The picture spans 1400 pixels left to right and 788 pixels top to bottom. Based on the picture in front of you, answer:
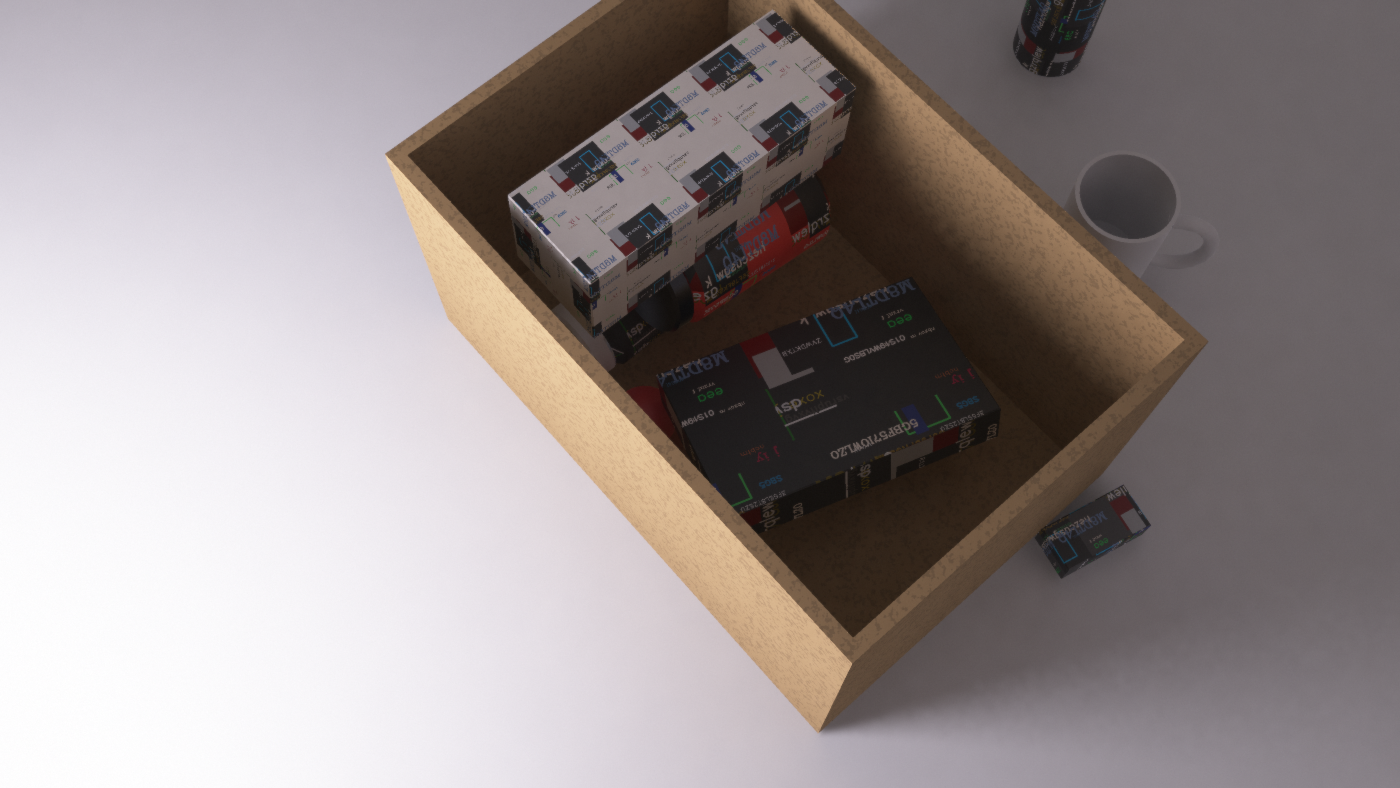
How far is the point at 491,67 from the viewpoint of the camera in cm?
109.5

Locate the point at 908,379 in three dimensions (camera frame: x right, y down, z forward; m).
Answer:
(0.129, -0.009, 0.903)

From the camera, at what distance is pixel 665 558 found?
94.2cm

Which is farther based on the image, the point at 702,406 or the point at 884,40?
the point at 884,40

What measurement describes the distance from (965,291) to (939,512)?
0.15m

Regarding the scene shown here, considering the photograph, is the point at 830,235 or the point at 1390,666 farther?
the point at 830,235

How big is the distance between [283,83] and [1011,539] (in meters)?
0.64

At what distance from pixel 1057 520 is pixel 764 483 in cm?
20.7

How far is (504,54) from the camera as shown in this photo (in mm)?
1099

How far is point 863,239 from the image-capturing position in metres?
1.01

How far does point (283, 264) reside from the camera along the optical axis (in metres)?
1.03

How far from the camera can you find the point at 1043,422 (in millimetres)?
974

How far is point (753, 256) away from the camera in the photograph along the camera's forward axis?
0.91 m

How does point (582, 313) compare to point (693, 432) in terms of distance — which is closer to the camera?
point (582, 313)

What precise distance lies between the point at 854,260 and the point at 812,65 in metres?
0.21

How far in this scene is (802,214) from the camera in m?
0.92

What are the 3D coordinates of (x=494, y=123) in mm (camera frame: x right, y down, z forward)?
(-120, -159, 852)
